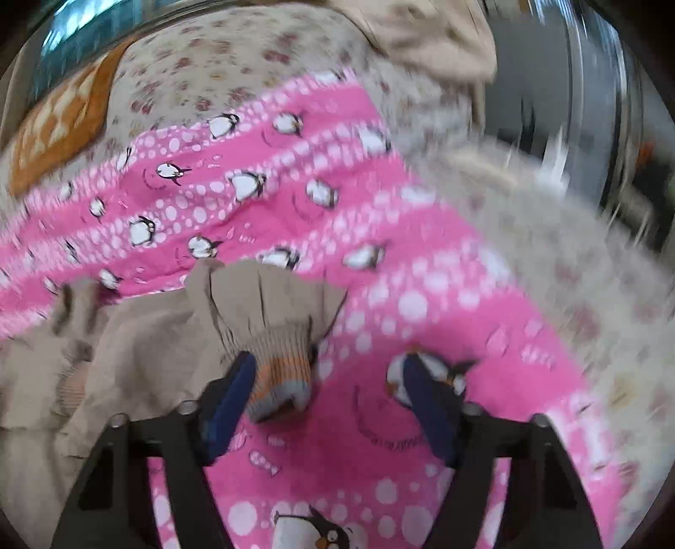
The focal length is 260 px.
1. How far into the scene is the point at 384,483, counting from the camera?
about 4.0 inches
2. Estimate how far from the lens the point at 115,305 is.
about 11.8 inches
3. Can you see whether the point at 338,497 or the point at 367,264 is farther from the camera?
the point at 367,264
